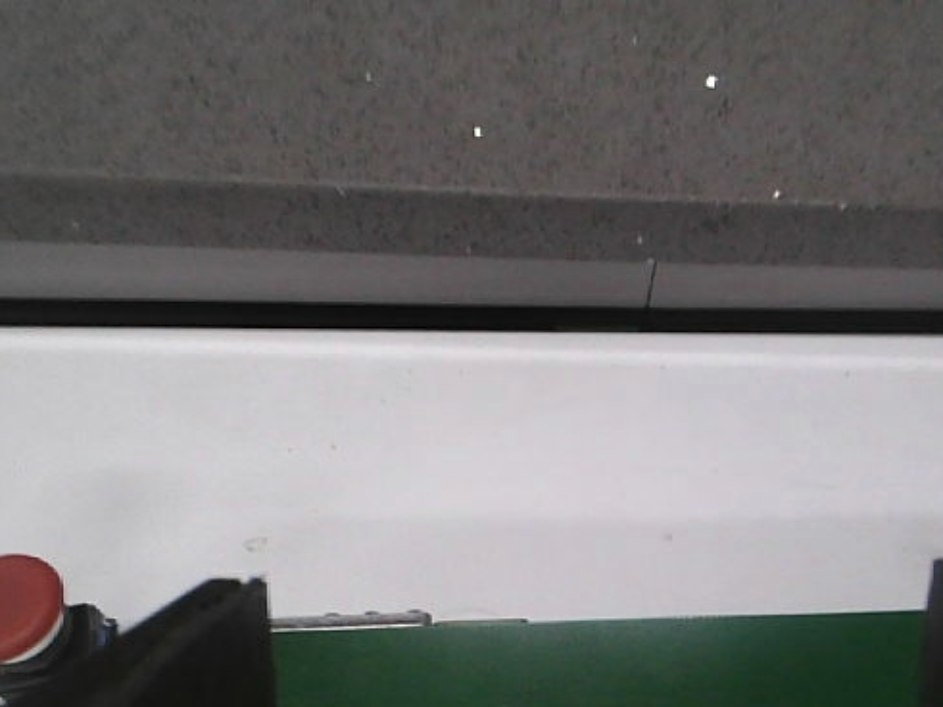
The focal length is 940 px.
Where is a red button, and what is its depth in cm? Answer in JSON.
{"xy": [22, 586], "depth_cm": 31.4}
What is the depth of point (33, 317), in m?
0.465
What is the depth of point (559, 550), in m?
0.417
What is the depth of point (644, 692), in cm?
31.6
